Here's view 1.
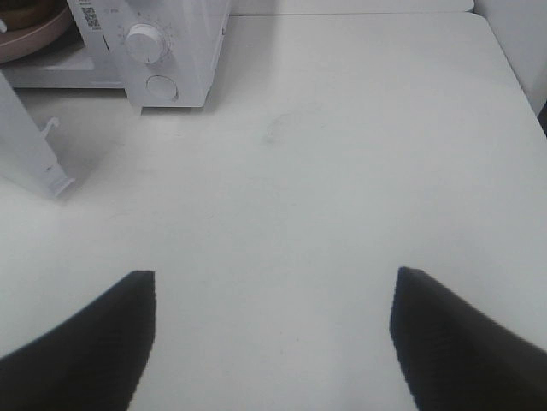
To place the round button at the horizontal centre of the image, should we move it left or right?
right
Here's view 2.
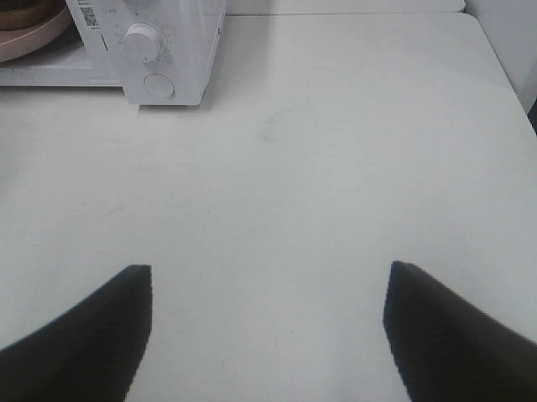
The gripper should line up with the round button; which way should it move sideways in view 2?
left
